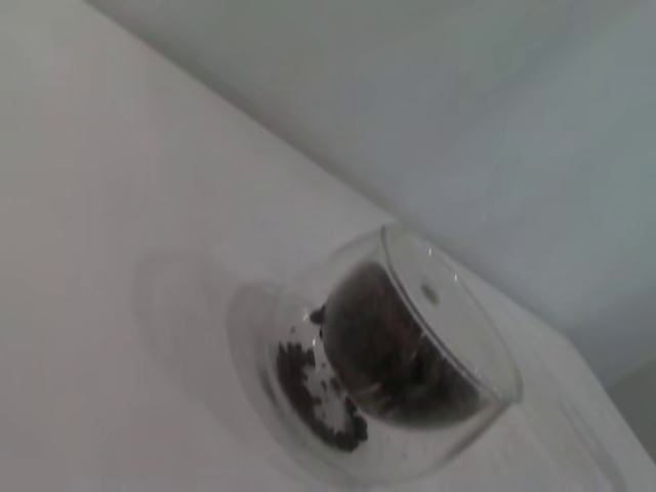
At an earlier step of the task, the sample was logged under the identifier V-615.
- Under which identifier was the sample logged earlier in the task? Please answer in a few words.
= Identifier V-615
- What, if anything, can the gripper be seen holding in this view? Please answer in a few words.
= Nothing visibly held
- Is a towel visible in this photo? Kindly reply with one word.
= No
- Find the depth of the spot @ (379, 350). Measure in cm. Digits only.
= 23.9
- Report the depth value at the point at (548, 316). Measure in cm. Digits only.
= 86.9
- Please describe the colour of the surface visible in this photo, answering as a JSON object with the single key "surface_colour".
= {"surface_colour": "white"}
